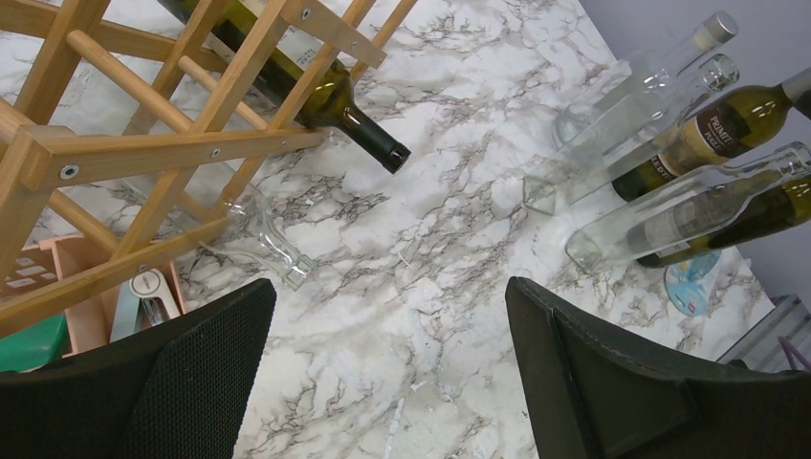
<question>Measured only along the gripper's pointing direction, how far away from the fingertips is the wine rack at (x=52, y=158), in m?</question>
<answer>0.043 m.</answer>
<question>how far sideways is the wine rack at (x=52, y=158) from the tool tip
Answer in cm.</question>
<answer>13.0 cm to the left.</answer>
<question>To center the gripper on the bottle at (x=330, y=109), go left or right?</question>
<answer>Left.</answer>
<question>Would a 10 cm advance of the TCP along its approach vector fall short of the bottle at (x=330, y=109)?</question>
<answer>Yes.</answer>
